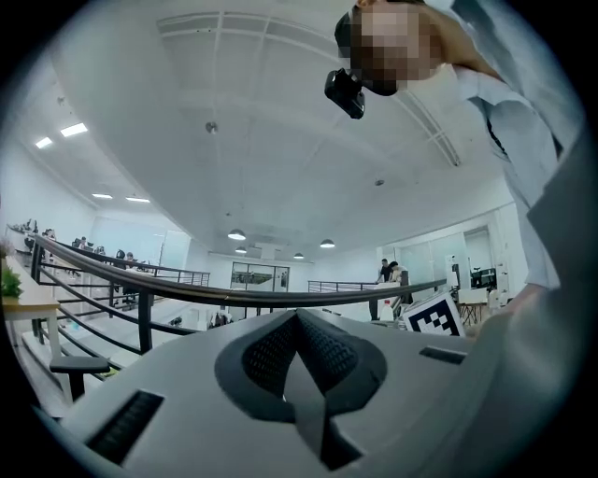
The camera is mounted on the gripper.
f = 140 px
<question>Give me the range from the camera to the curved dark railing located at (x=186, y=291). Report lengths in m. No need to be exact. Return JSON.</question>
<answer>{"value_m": 0.5}</answer>
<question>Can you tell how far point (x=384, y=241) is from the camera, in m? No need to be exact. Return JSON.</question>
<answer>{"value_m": 4.1}</answer>
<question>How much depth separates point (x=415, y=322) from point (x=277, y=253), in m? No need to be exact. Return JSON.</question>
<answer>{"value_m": 7.0}</answer>
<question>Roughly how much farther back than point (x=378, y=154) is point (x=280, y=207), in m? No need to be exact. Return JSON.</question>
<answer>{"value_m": 2.4}</answer>
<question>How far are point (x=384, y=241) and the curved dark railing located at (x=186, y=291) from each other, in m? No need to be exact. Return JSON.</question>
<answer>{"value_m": 4.8}</answer>
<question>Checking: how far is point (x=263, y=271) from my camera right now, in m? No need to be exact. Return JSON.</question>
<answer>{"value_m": 7.0}</answer>
